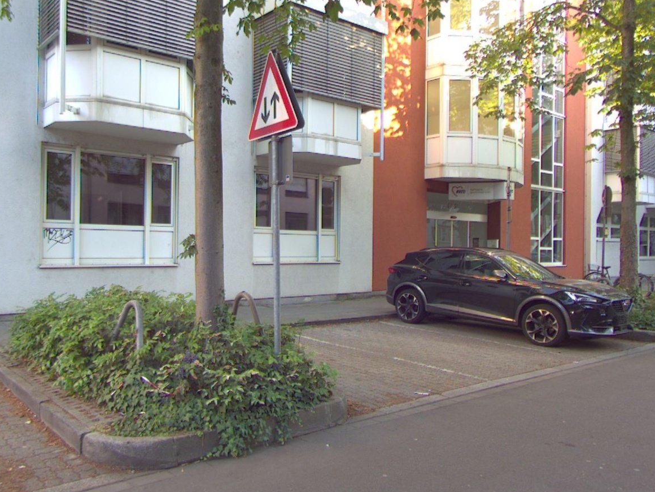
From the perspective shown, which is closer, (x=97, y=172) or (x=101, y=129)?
(x=101, y=129)

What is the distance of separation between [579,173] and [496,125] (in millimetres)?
9129

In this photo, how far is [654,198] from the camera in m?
28.5

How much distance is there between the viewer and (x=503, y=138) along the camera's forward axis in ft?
58.1

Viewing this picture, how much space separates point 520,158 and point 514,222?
227 centimetres

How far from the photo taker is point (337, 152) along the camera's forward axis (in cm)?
1284

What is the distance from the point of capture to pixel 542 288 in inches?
379

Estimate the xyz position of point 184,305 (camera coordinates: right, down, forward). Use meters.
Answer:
(-1.47, 0.59, 5.58)

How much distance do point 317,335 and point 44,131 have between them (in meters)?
5.82

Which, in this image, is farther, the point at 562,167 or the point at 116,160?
the point at 562,167

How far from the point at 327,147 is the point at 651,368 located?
7185 millimetres

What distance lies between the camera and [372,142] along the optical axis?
15.7 metres

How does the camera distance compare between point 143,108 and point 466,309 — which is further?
point 466,309

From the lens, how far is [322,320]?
35.1 feet

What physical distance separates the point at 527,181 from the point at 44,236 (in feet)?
58.3

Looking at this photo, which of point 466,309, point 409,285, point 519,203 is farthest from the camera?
point 519,203

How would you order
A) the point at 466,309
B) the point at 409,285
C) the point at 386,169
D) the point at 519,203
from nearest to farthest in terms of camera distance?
the point at 466,309
the point at 409,285
the point at 386,169
the point at 519,203

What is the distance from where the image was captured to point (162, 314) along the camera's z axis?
513cm

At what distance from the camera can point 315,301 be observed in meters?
13.0

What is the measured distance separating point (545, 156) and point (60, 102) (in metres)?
22.1

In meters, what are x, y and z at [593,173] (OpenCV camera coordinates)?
(11.00, -2.93, 25.13)

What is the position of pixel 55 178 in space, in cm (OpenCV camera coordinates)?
(-674, -161, 1304)

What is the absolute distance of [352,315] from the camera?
1135cm
